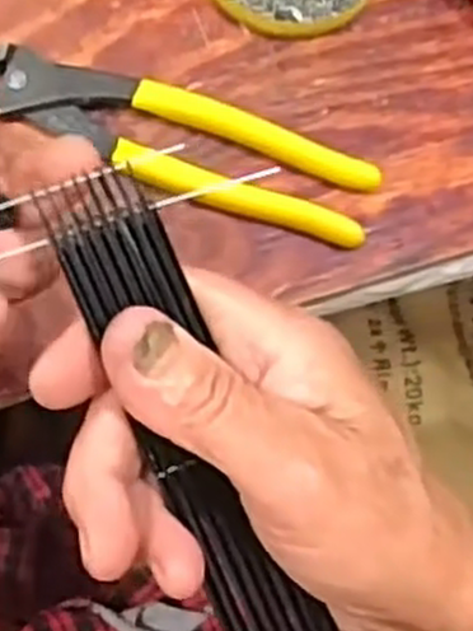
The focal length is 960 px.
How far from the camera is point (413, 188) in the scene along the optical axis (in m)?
0.419

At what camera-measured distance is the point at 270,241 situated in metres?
0.402

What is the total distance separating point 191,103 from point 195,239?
5.8 cm

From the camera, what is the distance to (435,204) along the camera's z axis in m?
0.417

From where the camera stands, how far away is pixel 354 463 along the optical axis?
0.775ft

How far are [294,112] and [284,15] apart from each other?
0.042 meters

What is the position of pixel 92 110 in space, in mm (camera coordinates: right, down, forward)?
(-60, -84, 403)

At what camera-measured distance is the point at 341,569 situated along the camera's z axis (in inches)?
9.29

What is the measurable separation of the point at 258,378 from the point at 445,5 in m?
0.255

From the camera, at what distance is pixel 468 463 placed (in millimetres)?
1158

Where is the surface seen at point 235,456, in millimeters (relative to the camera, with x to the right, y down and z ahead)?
(0, 35, 237)

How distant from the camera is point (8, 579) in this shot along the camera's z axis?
59.5 cm

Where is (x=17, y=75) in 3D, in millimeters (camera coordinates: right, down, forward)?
(-89, -96, 393)

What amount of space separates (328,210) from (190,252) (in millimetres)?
59

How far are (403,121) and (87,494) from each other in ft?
0.818

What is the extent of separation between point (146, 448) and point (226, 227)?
16.4cm

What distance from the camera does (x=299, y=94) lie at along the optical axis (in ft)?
1.382

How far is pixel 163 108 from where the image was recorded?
0.405 meters
